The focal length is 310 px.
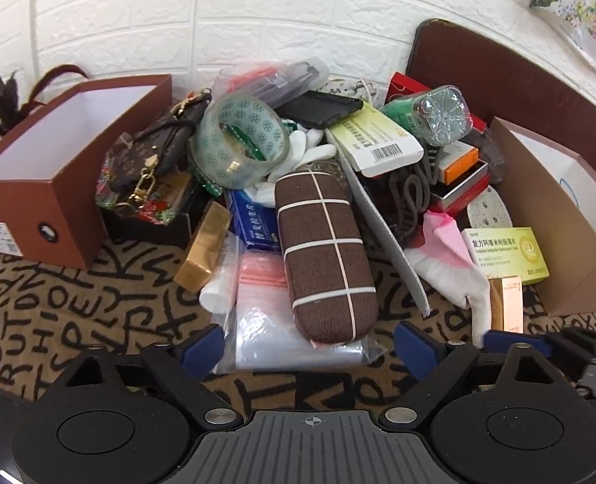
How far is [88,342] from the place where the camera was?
0.203 metres

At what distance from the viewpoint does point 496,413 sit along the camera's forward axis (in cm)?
5.1

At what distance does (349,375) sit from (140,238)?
236mm

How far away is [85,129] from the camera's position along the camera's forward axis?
15.41 inches

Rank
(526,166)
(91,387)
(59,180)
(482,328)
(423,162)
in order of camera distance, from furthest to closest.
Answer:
(526,166) > (423,162) > (482,328) > (59,180) > (91,387)

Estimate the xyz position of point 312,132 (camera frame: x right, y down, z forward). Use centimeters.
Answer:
(1.4, -11.7, 31.4)

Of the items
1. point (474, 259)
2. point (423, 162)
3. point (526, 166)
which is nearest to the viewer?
point (474, 259)

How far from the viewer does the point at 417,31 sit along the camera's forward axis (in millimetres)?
342

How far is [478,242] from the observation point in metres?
0.274

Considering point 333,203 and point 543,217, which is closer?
point 333,203

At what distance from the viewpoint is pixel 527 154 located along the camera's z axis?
1.054 feet

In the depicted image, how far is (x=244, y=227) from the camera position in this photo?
26.5 cm

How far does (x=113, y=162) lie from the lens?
24.2 centimetres

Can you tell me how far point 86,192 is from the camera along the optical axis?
22.7 cm

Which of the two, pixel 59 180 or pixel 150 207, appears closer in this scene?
pixel 59 180

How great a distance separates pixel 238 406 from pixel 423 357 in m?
0.139

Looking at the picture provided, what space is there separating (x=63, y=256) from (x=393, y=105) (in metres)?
0.383

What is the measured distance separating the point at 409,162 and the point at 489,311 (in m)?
0.154

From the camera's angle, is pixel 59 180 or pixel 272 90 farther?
pixel 272 90

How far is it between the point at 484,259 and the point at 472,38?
0.336 meters

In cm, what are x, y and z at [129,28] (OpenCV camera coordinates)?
(-25.8, -32.5, 32.9)

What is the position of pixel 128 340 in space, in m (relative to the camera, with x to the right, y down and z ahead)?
(-0.138, 0.078, 0.212)

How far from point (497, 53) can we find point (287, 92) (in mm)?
339
